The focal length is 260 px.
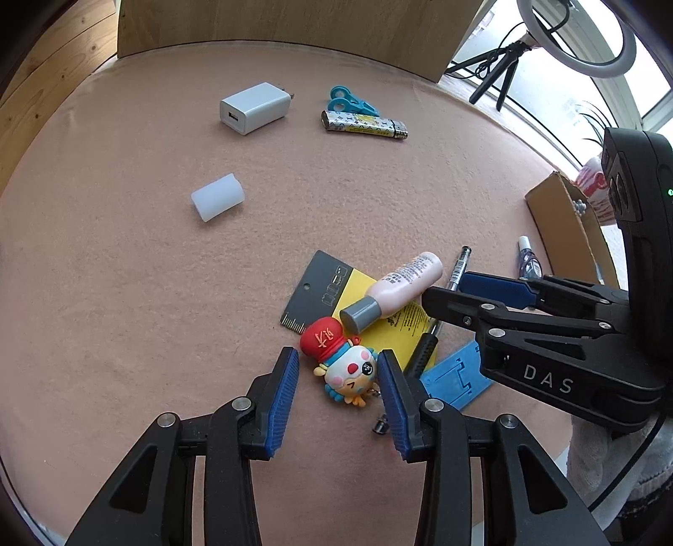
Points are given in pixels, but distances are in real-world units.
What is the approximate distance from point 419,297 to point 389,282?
3.5 centimetres

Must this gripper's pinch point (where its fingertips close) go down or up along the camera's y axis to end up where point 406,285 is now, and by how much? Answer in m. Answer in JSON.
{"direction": "up", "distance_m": 0.035}

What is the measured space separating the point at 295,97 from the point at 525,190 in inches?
12.55

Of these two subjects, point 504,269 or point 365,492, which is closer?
point 365,492

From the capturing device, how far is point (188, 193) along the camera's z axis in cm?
13.6

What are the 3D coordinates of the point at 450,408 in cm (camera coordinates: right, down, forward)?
(3.6, 3.9, 7.2)

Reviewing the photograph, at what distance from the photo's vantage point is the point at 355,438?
0.122 metres

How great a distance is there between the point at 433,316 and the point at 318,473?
0.108 meters

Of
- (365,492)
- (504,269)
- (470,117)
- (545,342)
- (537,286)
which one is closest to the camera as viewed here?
(545,342)

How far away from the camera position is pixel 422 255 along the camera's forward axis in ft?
0.501

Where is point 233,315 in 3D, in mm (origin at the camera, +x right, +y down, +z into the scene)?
(-54, 15, 124)

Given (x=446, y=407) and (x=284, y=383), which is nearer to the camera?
(x=446, y=407)

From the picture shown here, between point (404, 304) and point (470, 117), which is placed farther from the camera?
point (470, 117)

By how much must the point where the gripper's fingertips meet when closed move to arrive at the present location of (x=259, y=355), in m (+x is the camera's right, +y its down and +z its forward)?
(-0.039, 0.000, -0.008)

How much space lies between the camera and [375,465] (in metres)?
0.119

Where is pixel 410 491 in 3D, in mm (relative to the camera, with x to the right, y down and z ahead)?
(44, 126, 118)

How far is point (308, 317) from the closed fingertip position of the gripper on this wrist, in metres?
0.025

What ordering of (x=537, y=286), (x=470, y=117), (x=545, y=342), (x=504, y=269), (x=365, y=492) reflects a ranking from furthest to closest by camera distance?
(x=470, y=117) > (x=504, y=269) > (x=537, y=286) > (x=365, y=492) > (x=545, y=342)

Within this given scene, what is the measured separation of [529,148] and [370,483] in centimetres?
60.1

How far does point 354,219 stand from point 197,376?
0.131 m

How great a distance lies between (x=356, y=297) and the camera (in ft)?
0.482

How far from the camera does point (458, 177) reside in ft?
0.727

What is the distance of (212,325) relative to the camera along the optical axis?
0.390 feet

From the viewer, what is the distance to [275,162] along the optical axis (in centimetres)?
16.2

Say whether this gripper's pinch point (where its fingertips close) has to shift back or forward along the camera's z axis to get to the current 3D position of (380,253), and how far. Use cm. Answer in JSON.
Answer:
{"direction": "forward", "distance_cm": 3.2}

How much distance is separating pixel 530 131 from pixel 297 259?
736mm

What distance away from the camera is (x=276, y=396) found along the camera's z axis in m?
0.082
